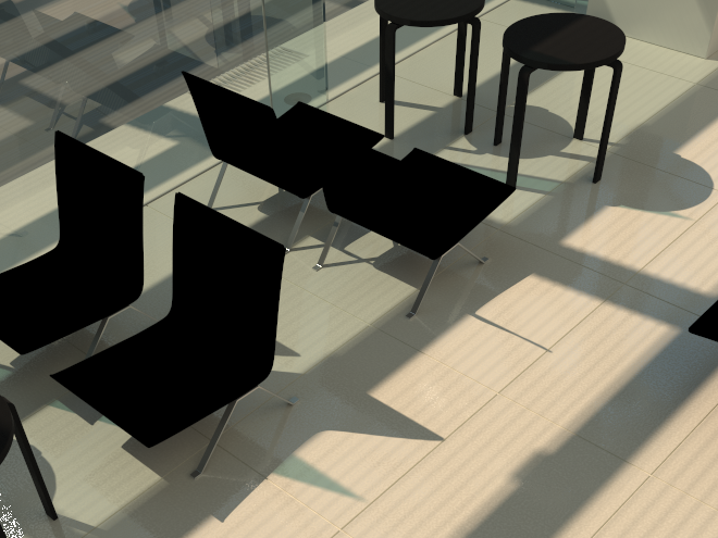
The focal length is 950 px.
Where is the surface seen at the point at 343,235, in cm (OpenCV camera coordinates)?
(-10, -19, 577)

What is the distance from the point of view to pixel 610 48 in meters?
5.78

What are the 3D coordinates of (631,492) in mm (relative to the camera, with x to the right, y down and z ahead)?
(1189, 963, 4099)

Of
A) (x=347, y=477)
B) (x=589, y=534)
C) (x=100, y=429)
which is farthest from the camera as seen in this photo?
(x=100, y=429)

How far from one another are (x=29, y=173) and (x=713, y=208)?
3900mm

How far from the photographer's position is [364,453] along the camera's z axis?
14.2 feet

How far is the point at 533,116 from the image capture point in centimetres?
684

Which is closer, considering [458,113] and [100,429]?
[100,429]

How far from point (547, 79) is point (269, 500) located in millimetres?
4274

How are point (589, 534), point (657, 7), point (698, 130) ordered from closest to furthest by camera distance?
point (589, 534)
point (698, 130)
point (657, 7)

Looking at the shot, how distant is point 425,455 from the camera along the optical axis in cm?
430

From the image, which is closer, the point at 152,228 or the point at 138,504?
the point at 138,504

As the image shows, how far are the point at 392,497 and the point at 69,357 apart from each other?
6.36 feet

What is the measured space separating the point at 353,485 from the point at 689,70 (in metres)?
4.54

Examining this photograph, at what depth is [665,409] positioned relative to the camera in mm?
4524

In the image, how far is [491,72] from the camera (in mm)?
7396

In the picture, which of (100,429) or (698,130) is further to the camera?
(698,130)

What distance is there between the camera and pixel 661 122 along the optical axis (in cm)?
673

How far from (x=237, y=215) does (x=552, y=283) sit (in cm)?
193

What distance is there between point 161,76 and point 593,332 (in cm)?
288

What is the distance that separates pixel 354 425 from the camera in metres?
4.47

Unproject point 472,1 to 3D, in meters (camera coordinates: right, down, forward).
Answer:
(0.68, -1.58, 6.38)

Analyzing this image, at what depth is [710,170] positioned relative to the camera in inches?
245
